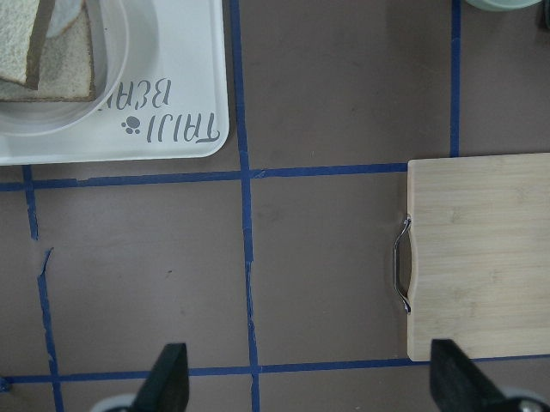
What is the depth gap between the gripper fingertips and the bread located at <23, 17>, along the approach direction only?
approx. 231 millimeters
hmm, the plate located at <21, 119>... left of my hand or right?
left
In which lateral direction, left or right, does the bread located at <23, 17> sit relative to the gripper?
left
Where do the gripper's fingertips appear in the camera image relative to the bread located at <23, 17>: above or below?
below
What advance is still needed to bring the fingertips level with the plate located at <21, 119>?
approx. 292 millimeters
